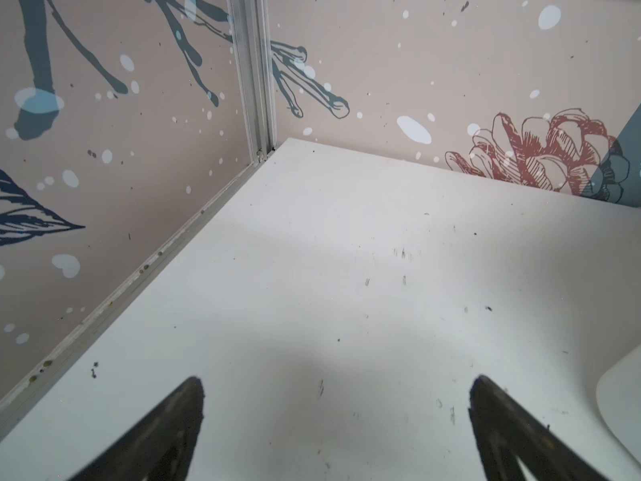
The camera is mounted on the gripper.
1. in the picture how much farther away the spot at [267, 132] is than the spot at [435, 78]
No need to be exact. Tell me briefly.
Looks like 11 centimetres.
2. Relative to the spot at [418, 445], how far back does the spot at [450, 80] sit? No need to be exact. Tell me briefly.
by 20 centimetres
3. Could you estimate how far the spot at [230, 181] is from the camera? No need to be exact. Tell me briefly.
Around 48 centimetres.
4. how far the spot at [418, 445] from the spot at [173, 325]
No need to be exact. Tell me briefly.
Roughly 21 centimetres in a straight line.
5. Checking: how far is the spot at [450, 80] from the spot at [267, 132]? No need to be exact. Answer in a sentence.
I get 31 centimetres.
6. How far does the spot at [173, 325] lie from the point of view of this shot? No need to be exact. Tell me briefly.
24 centimetres.
7. From where this photo was taken, how far away is the spot at [521, 368]? No need to be exact. Tell me briefly.
Approximately 22 centimetres.
